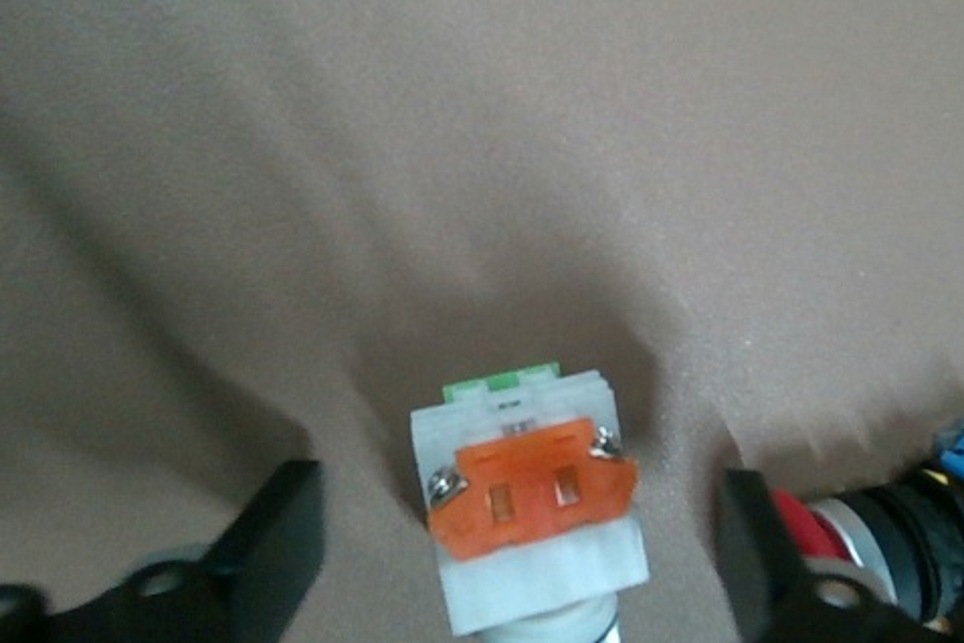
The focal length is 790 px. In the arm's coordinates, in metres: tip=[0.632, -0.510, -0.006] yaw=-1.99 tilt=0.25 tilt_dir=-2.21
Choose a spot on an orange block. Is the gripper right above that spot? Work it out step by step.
Orange block: at (528, 512)
Going straight down, the gripper lands at: (523, 525)
Error right in the image ≈ -0.004 m
Error up in the image ≈ 0.019 m
Image right, in the arm's axes = (cos(yaw), sin(yaw)) = (cos(-1.99), sin(-1.99)) = (-0.407, -0.913)
Image up, in the arm's axes = (-sin(yaw), cos(yaw)) = (0.913, -0.407)
Move = error right × image right + error up × image up = -0.004 × (-0.407, -0.913) + 0.019 × (0.913, -0.407) = (0.019, -0.004) m
Goal = tip + move = (0.632, -0.510) + (0.019, -0.004) = (0.651, -0.514) m
Length of the move = √(0.019² + (-0.004)²) = 0.019 m
Lined up (within 0.02 m)? 0.019 < 0.02, so yes
